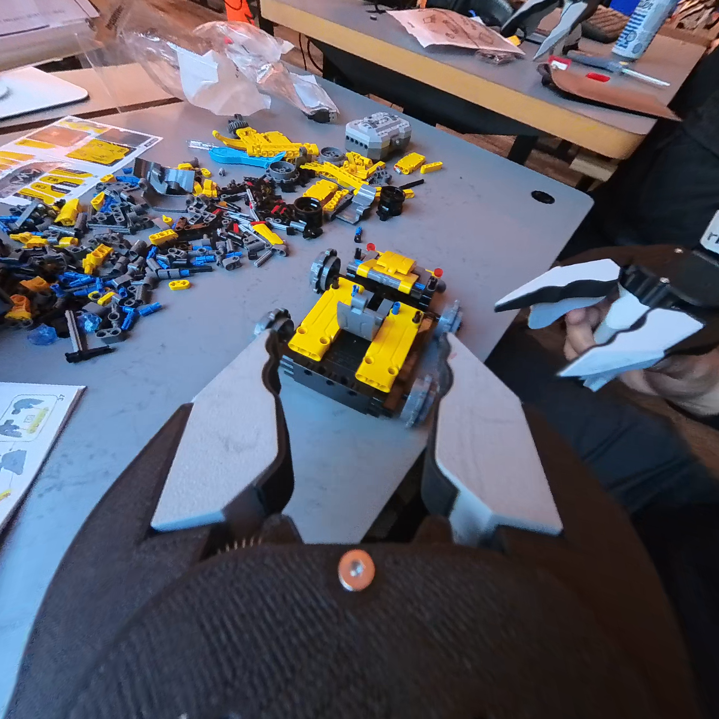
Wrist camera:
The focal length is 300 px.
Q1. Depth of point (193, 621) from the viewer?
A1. around 44 millimeters

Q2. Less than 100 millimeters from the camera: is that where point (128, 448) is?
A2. no

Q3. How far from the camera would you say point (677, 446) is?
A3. around 327 millimeters

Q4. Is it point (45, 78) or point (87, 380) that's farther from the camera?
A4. point (45, 78)

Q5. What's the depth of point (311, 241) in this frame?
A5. around 316 millimeters

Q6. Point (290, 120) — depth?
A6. around 478 millimeters

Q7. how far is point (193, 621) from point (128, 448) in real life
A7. around 180 millimeters

